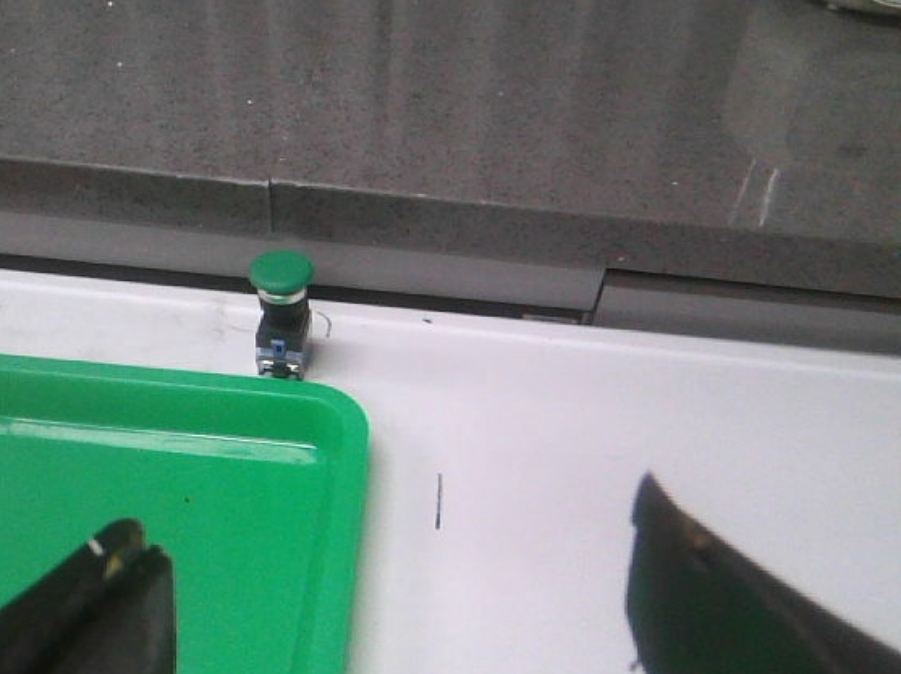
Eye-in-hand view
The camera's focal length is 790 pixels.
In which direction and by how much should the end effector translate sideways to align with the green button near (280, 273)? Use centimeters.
left 6.3 cm

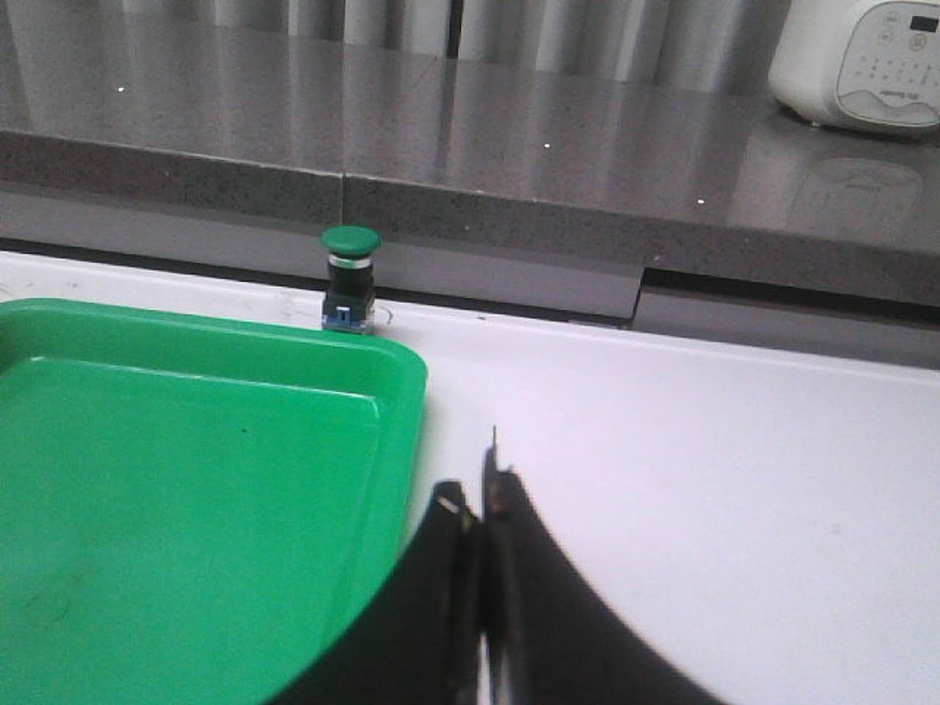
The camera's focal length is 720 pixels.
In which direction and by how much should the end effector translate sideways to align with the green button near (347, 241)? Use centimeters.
left 8.0 cm

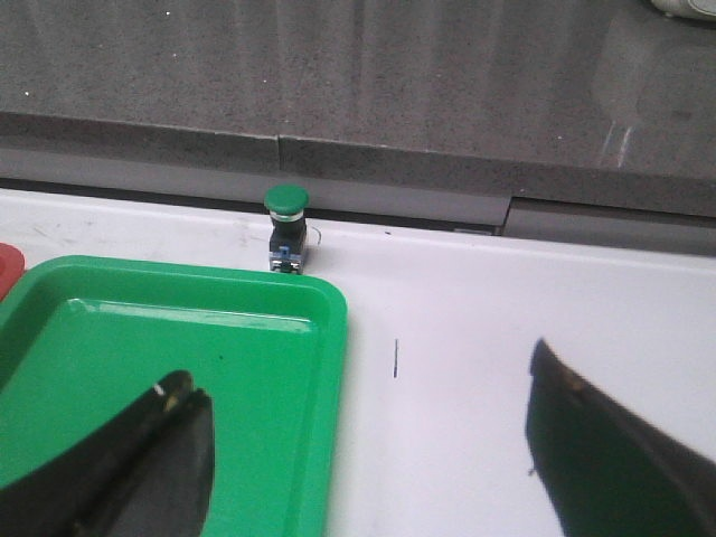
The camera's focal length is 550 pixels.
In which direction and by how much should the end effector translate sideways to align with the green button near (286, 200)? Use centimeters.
left 6.3 cm

